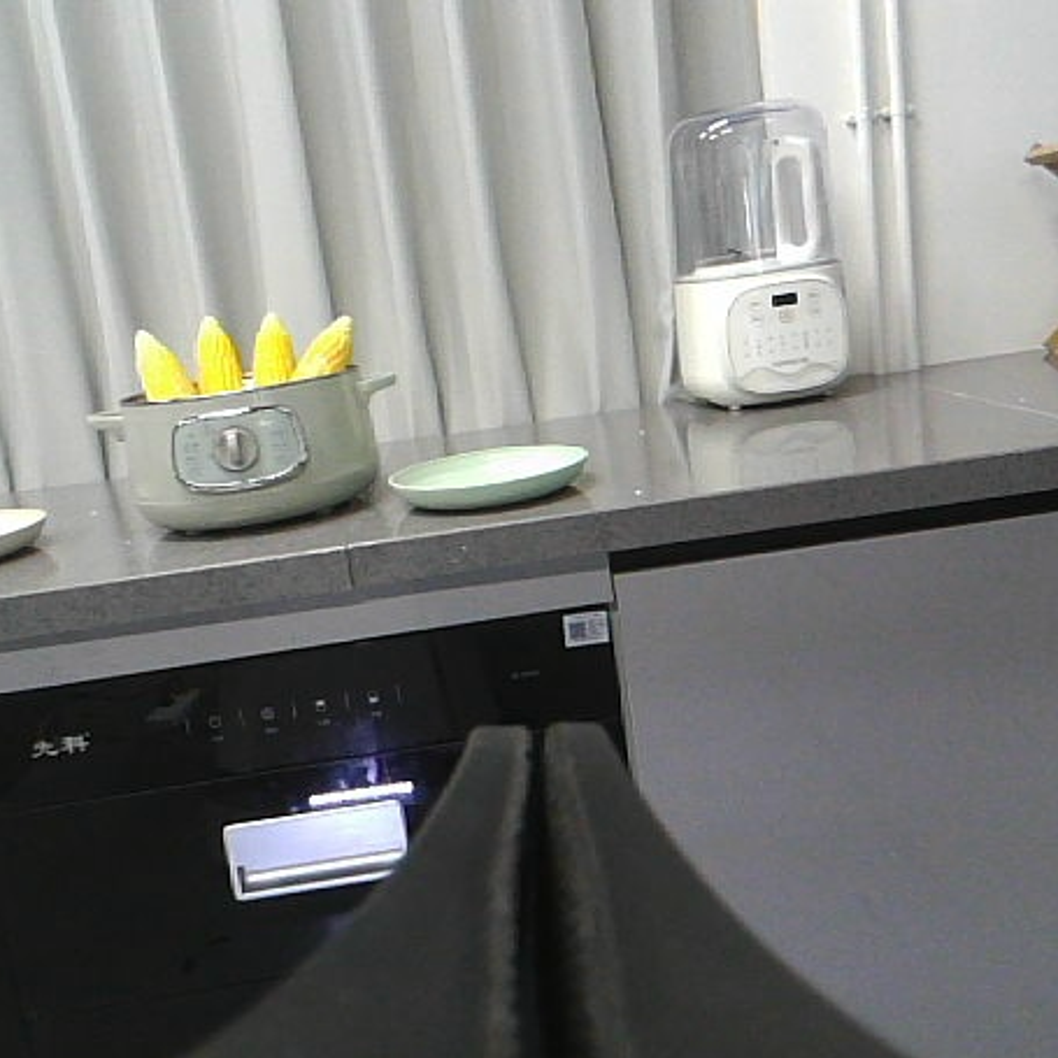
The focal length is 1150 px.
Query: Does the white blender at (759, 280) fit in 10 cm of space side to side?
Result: No.
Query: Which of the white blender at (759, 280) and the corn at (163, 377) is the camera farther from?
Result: The white blender.
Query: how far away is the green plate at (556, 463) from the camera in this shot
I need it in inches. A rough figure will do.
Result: 45 in.
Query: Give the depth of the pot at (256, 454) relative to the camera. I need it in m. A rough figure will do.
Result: 1.06 m.
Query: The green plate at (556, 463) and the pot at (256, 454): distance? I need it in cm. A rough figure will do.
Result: 29 cm.
